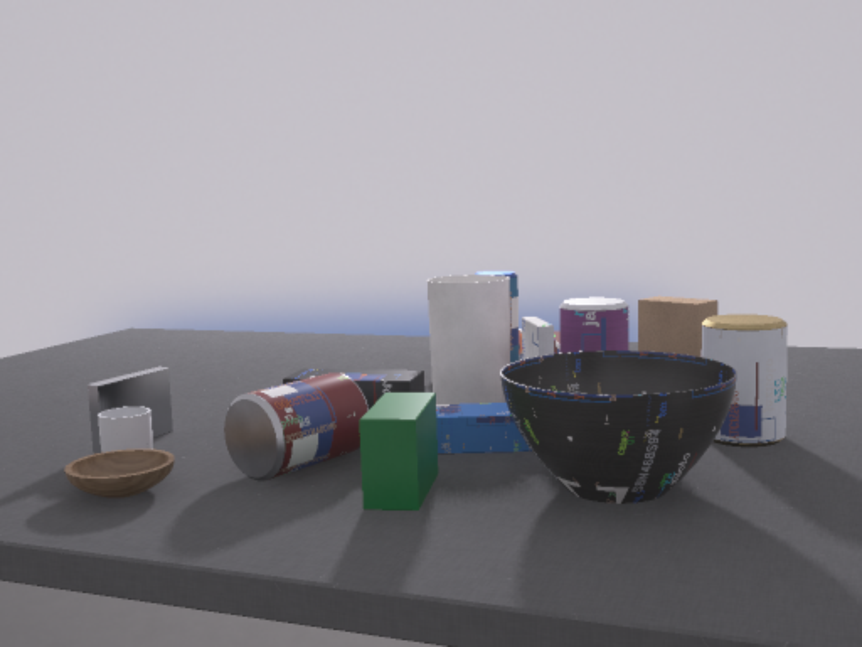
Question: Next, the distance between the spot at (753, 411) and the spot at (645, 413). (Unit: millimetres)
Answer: 235

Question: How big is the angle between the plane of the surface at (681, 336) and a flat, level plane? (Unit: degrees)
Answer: 90

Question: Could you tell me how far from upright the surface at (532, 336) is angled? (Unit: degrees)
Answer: 0

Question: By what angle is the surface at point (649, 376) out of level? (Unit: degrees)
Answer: 75

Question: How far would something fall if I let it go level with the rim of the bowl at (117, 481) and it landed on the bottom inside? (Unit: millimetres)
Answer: 22

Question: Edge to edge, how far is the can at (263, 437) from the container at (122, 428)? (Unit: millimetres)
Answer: 96

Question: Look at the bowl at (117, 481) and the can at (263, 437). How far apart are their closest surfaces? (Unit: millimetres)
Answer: 44

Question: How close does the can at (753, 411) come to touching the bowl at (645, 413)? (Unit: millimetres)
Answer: 70

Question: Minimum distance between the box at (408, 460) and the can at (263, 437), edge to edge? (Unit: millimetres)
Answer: 44

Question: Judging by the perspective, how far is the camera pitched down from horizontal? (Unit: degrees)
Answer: 8

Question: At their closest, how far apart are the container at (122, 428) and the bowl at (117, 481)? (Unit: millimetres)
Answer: 41

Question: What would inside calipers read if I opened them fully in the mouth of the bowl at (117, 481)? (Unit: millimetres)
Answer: 76

